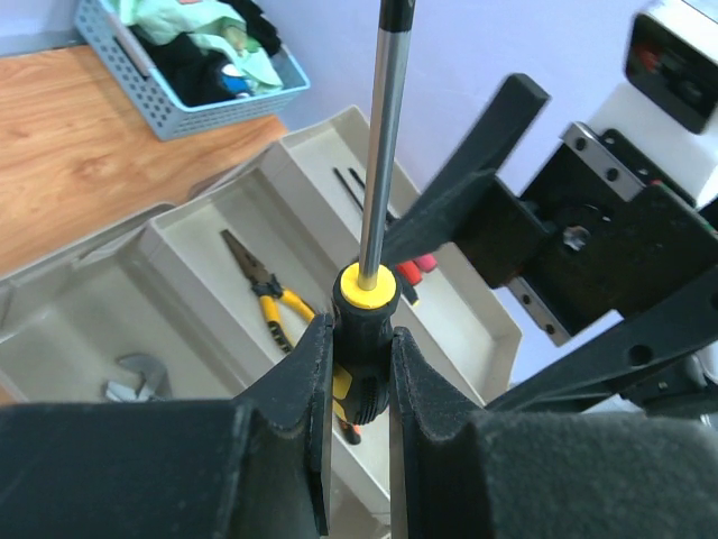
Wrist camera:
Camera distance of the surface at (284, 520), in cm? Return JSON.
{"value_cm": 3.5}

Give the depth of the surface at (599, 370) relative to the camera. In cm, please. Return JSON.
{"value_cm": 17.0}

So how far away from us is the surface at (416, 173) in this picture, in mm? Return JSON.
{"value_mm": 813}

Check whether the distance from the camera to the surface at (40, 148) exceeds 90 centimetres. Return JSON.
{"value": false}

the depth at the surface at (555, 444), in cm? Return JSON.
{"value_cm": 3.2}

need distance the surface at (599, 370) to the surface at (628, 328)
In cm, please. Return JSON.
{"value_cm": 2.0}

